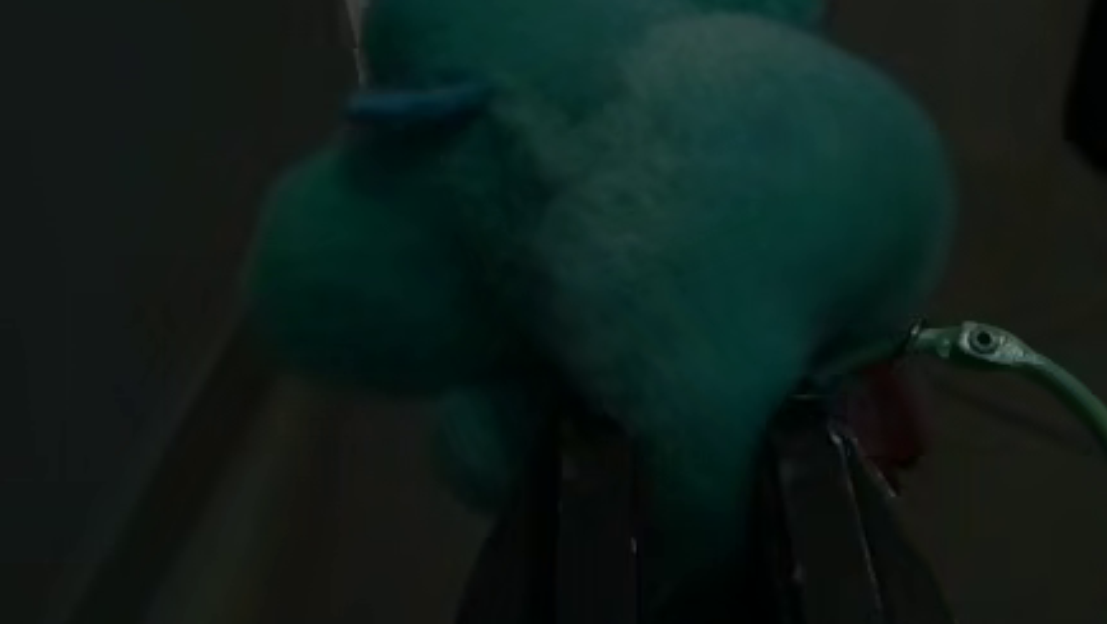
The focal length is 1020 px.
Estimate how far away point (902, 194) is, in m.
0.101
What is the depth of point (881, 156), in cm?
10.0
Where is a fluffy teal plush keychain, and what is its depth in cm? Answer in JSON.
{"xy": [606, 189], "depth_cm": 9.3}
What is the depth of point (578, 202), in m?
0.093
